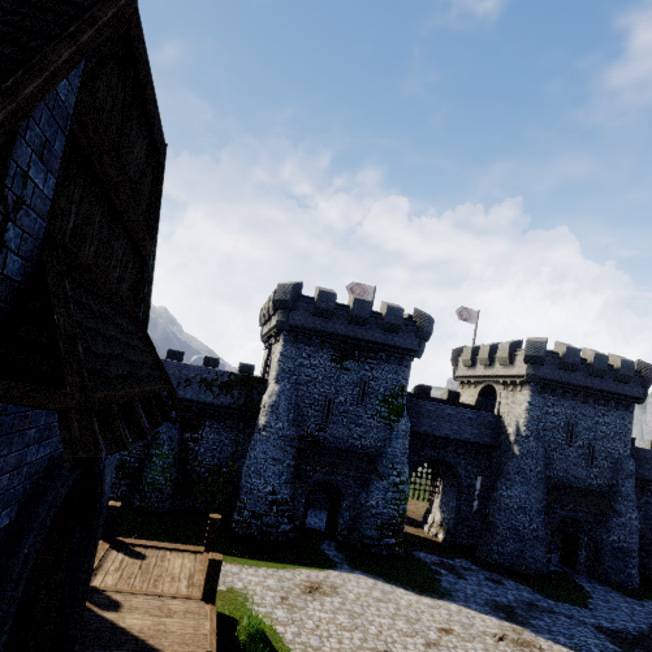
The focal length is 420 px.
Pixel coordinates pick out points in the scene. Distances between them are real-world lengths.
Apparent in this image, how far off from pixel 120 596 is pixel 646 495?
43.8 metres

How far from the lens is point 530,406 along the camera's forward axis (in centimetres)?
3347

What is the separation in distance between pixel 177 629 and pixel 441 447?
29.8 metres

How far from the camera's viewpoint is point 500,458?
34.8 m

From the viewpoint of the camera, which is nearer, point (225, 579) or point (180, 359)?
point (225, 579)

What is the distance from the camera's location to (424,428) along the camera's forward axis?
33.8 metres

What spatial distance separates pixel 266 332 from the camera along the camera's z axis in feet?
115

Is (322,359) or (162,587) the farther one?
(322,359)

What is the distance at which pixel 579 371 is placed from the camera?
113 feet

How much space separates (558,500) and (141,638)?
109ft

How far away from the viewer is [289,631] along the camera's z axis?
15.4 metres

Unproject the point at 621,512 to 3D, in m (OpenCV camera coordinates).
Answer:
(22.86, 14.69, 33.56)

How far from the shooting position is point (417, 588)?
2289 centimetres

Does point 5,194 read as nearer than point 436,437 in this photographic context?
Yes

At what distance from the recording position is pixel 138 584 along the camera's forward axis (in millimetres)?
9381

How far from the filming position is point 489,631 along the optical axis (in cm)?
1907

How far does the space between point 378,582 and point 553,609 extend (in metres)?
10.8

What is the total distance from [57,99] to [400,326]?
28.1 metres

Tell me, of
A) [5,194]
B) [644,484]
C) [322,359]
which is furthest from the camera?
[644,484]

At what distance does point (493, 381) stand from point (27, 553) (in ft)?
127

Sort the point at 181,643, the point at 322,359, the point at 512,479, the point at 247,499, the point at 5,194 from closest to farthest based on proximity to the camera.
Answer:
the point at 5,194 → the point at 181,643 → the point at 247,499 → the point at 322,359 → the point at 512,479

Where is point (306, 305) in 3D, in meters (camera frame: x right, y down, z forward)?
(-1.45, -1.31, 29.13)

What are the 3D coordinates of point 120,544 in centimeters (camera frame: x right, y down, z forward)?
(-607, 648, 1133)
